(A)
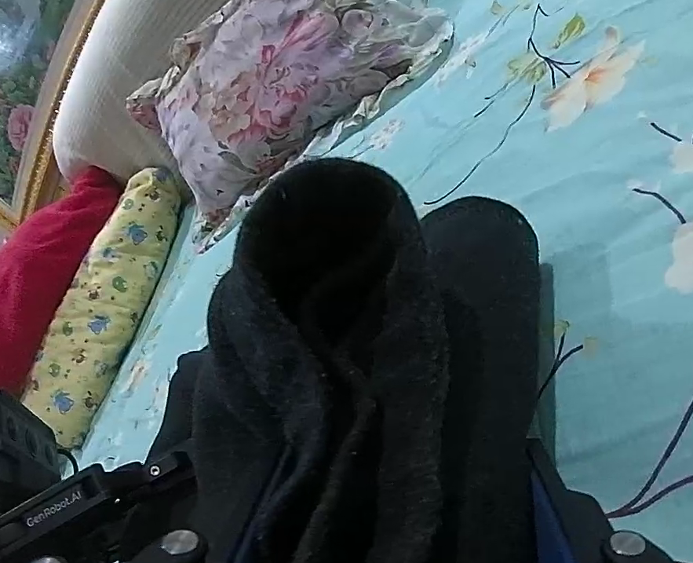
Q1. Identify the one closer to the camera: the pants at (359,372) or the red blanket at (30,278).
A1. The pants is closest.

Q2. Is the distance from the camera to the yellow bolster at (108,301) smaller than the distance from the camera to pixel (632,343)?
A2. no

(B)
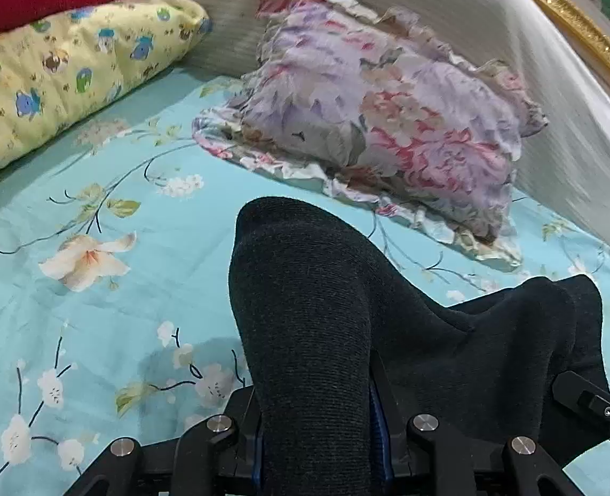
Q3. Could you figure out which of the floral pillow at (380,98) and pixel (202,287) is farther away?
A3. I'd go with the floral pillow at (380,98).

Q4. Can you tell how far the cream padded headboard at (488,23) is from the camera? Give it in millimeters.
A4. About 332 mm.

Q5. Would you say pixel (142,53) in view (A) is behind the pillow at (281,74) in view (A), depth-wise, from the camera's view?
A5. yes

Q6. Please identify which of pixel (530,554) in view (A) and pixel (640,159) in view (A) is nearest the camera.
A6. Pixel (530,554) in view (A), by the look of it.

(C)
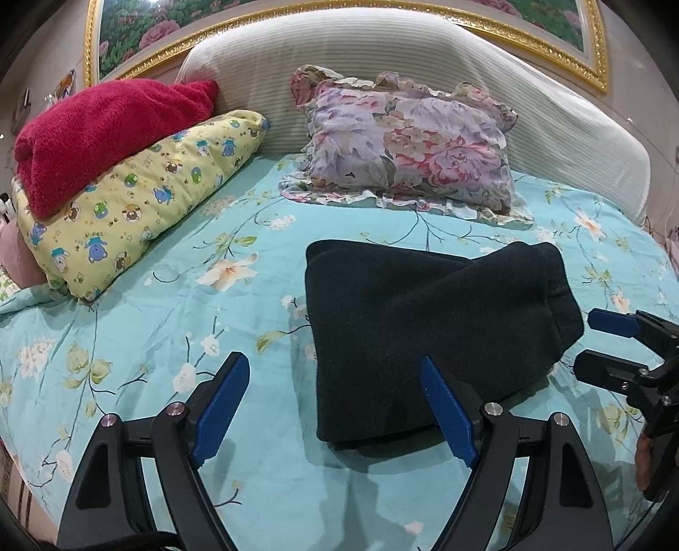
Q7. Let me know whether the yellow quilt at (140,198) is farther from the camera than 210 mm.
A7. yes

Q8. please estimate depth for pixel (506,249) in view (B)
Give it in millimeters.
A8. The camera is 412 mm from pixel (506,249) in view (B).

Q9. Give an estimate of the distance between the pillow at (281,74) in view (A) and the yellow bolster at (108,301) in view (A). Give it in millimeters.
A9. Around 462 mm, point to point.

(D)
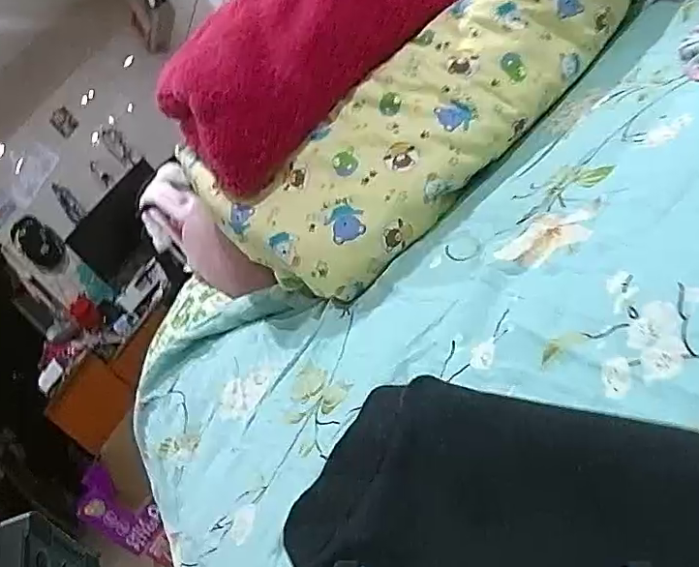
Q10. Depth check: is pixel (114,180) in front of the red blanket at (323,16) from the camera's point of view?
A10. no

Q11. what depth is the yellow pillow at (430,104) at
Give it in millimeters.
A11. I'd say 529 mm.

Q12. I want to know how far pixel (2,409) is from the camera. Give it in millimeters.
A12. Pixel (2,409) sits about 3846 mm away.

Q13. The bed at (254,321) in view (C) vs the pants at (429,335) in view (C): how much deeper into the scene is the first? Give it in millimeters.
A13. 70 mm more distance.

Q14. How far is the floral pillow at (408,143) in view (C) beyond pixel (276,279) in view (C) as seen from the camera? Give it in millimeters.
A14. The floral pillow at (408,143) in view (C) is 93 mm farther back.

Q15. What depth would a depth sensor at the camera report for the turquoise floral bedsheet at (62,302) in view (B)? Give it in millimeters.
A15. I'd estimate 175 mm.

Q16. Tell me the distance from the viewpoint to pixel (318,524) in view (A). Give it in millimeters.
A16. That's 86 mm.

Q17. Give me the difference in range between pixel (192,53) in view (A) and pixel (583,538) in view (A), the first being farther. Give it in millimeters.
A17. By about 509 mm.

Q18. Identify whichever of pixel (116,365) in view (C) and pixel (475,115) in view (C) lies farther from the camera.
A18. Pixel (475,115) in view (C) is the more distant one.

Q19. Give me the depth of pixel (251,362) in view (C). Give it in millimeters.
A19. Roughly 204 mm from the viewpoint.

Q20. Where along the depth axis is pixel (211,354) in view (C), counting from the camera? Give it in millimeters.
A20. Depth: 204 mm.

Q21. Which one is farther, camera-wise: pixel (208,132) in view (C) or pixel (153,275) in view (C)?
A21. Pixel (208,132) in view (C) is farther.

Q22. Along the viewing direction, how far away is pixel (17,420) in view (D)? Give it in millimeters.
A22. Estimated at 3894 mm.

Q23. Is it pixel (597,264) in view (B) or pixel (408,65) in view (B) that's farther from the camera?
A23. The more distant is pixel (597,264) in view (B).

